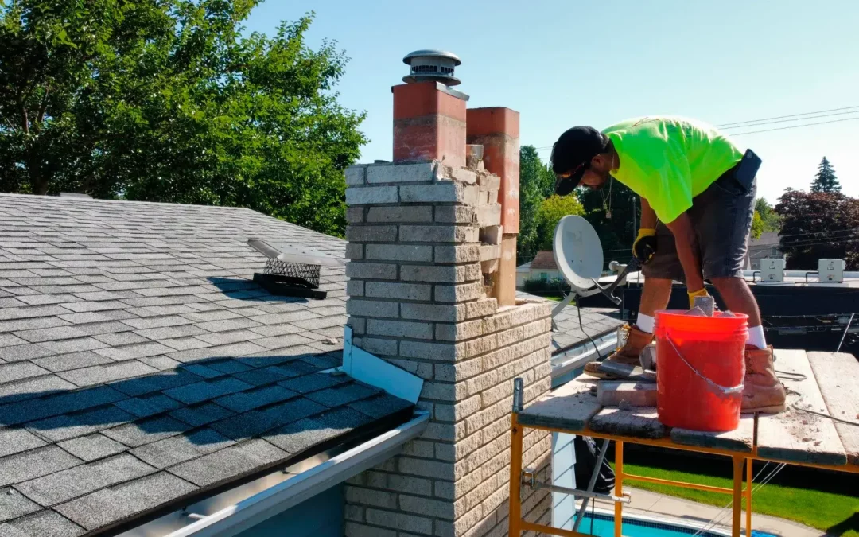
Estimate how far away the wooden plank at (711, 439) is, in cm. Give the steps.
Endpoints: (669, 433), (753, 433)
True span ≈ 35.0 cm
Apparent span = 753 - 669 = 84 px
Focal length ≈ 700 px
Distance from the camera = focal length · true span / apparent span = 700 · 35.0 / 84 = 291.7 cm
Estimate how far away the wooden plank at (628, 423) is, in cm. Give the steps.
Endpoints: (589, 429), (668, 429)
True span ≈ 35.2 cm
Apparent span = 668 - 589 = 79 px
Distance from the camera = focal length · true span / apparent span = 700 · 35.2 / 79 = 311.9 cm
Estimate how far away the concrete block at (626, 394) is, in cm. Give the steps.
Endpoints: (596, 393), (657, 395)
True span ≈ 29.8 cm
Apparent span = √((657 - 596)² + (395 - 393)²) = 61 px
Distance from the camera = focal length · true span / apparent span = 700 · 29.8 / 61 = 342.0 cm
